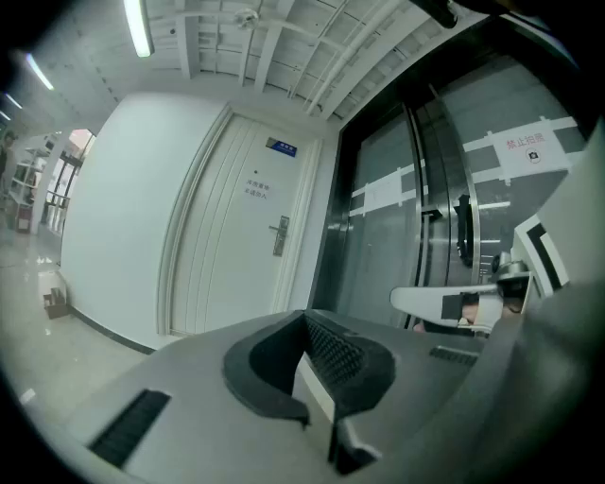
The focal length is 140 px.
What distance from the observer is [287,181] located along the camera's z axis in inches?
48.02

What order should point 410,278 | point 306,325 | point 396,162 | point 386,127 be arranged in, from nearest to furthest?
point 306,325
point 410,278
point 396,162
point 386,127

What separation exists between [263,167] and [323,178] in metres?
0.578

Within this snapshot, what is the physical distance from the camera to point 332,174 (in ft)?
4.470

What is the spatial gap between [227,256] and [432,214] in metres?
1.319

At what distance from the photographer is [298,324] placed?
0.310ft

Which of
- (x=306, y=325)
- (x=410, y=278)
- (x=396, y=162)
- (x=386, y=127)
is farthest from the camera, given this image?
(x=386, y=127)

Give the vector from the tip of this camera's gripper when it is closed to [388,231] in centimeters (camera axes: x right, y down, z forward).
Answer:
(51.9, -11.5, 70.3)

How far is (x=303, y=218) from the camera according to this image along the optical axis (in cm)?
121.7

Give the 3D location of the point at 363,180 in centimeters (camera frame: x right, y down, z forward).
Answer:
(51.9, -52.7, 112.5)

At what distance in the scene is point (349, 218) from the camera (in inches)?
47.86

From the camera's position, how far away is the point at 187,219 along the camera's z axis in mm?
919

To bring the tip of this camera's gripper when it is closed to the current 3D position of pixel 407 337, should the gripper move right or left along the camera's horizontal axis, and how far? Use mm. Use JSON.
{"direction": "right", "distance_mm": 48}

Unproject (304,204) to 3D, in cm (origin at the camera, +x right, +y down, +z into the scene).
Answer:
(1.4, -31.9, 122.8)

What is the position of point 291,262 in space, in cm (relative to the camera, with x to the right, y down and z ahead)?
(-9.7, 17.8, 117.3)

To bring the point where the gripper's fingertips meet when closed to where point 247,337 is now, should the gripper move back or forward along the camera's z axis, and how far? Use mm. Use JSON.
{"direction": "back", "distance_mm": 42}

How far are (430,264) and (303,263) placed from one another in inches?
35.85

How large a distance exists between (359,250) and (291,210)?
0.654 meters

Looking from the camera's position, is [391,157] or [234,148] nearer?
[391,157]

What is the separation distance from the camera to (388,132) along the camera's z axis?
902 millimetres

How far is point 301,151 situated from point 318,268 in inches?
44.74

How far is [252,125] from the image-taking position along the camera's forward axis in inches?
43.43

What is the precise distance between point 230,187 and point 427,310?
4.191 ft

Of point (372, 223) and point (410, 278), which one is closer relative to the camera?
point (410, 278)

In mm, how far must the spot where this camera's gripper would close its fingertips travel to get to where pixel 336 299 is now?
1185

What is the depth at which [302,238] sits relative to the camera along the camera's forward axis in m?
1.202
